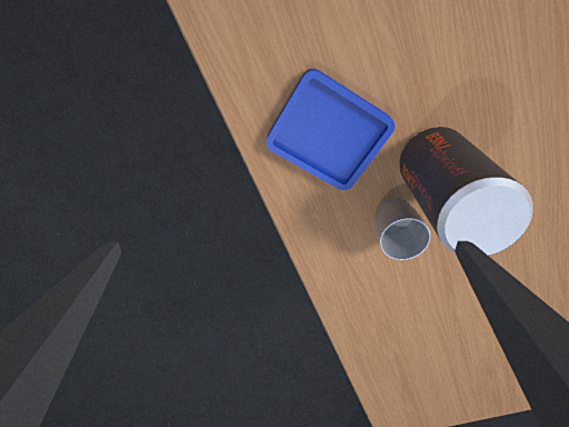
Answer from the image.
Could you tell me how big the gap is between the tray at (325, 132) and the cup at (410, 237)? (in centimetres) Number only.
4
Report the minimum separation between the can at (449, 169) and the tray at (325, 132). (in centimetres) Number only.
2
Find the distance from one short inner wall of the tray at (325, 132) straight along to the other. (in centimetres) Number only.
8
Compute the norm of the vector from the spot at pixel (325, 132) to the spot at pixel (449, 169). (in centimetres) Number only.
12
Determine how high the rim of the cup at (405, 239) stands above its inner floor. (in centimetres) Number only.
4
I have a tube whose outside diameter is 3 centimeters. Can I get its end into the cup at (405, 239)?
Yes.
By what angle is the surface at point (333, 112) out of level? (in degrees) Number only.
0
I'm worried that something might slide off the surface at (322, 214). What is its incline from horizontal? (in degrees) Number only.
0
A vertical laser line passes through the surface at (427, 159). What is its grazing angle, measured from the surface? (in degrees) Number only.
0
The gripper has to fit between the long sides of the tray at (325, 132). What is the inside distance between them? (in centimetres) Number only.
7
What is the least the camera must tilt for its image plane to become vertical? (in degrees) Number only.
60
